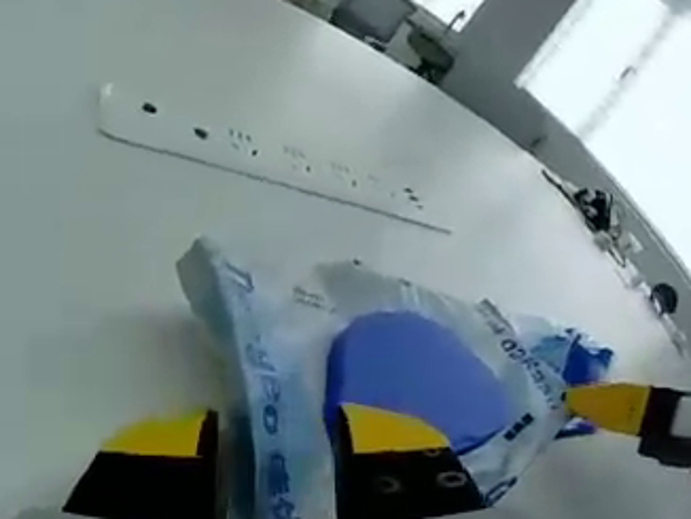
- pixel (367, 41) distance from viewpoint: 101in
- depth to the white power strip at (268, 153): 11in
- which farther pixel (34, 242) vs pixel (350, 295): pixel (350, 295)
- measured depth of pixel (511, 179): 31in
- pixel (558, 56) z-depth: 92in
- closest to lens, pixel (550, 155) or pixel (545, 350): pixel (545, 350)
- dist the white power strip at (268, 153) to pixel (367, 41): 103in
- real distance pixel (511, 179) to pixel (545, 350): 23in
